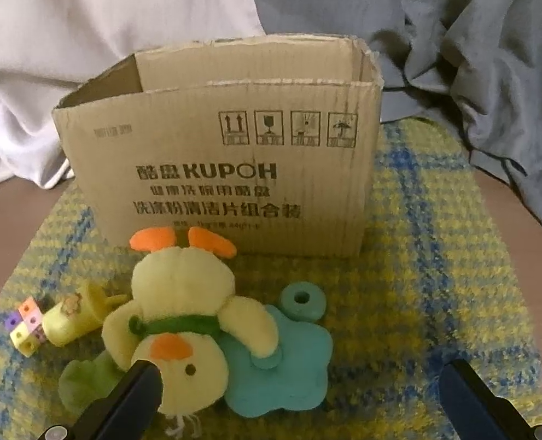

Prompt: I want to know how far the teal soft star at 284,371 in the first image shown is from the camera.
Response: 7.2 in

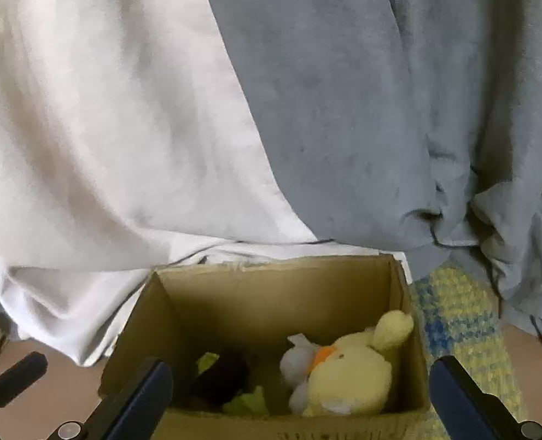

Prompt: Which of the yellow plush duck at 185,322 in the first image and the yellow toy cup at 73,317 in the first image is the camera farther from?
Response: the yellow toy cup

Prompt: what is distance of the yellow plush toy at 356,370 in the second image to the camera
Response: 7.2 in

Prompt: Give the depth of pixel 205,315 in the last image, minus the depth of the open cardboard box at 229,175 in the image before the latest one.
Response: 4.4 in

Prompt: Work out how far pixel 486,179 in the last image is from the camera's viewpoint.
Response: 12.3 in

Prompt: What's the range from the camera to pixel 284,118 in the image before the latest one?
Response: 7.5 in

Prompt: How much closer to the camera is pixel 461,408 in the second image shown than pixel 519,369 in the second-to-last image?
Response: 4.1 in

